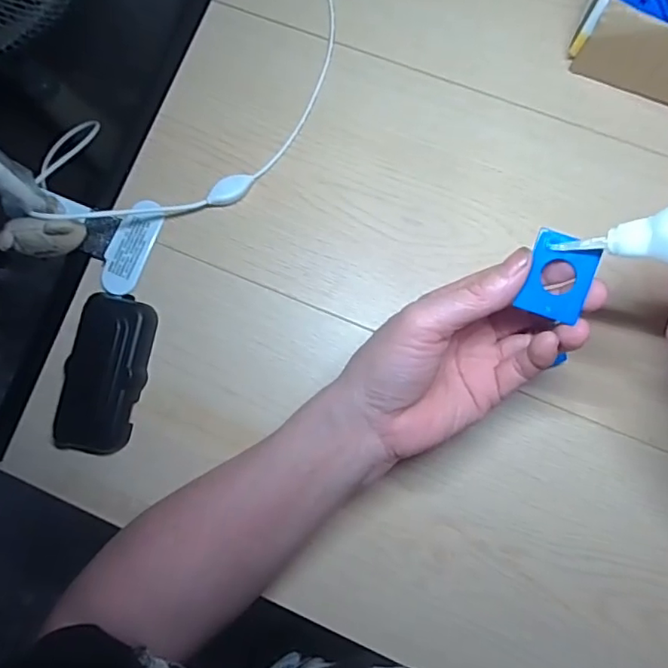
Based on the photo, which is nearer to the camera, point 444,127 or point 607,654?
point 607,654

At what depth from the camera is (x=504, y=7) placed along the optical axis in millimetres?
419

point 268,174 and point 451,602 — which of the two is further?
point 268,174

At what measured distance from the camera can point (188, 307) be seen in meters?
0.405

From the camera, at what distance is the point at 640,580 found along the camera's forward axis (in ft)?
1.162

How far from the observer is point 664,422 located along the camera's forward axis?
361 mm

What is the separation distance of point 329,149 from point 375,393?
8.18 inches

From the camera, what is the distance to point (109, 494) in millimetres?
389

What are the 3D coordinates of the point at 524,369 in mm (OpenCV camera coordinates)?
(105, 20, 304)

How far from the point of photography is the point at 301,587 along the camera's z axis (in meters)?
0.370

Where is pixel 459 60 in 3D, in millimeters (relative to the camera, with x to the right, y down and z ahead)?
(95, -207, 418)

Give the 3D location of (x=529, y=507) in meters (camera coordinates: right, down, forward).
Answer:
(0.131, 0.116, 0.369)

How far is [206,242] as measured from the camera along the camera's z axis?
0.408 meters

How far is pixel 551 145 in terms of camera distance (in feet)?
1.311

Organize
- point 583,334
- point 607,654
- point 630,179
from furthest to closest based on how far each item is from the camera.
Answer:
point 630,179
point 607,654
point 583,334

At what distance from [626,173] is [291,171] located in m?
0.240

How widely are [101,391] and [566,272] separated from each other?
30.4cm

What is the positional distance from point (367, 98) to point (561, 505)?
0.323m

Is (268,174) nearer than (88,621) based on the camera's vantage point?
No

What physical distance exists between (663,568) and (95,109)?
3.510 feet

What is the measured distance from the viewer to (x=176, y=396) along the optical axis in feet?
1.311

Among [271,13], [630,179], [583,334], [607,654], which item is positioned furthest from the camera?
[271,13]

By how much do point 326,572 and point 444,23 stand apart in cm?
41.2
